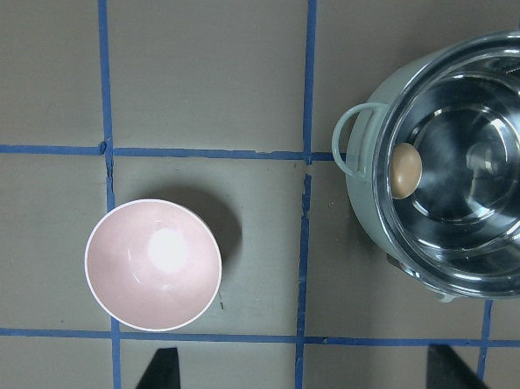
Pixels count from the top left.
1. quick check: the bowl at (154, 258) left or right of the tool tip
Left.
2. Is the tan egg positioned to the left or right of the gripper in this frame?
Right.
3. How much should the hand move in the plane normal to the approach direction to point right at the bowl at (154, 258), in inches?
Left 6.2in; down 1.6in.
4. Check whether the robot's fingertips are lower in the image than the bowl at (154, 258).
Yes.
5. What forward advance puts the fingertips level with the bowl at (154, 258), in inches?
13.4in.
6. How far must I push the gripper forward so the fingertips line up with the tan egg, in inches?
10.4in.
